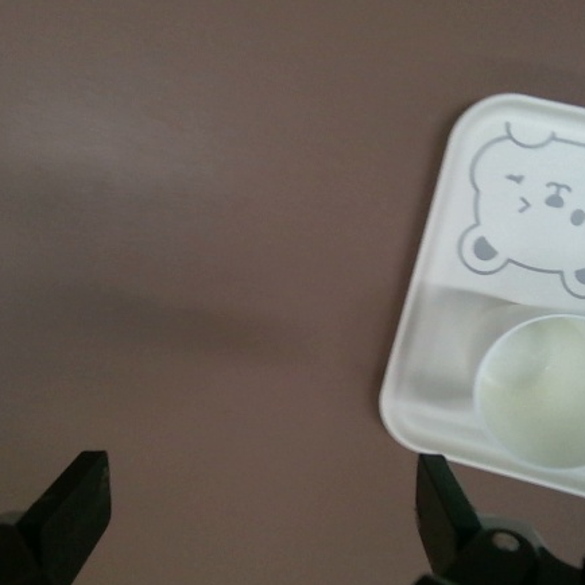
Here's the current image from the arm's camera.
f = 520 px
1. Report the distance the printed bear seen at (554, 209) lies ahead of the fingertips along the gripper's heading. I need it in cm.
Close to 15.2 centimetres.
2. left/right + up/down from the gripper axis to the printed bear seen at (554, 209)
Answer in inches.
To center the printed bear seen at (554, 209) on the tool axis, the gripper moves 6.4 inches to the right and 3.7 inches up.
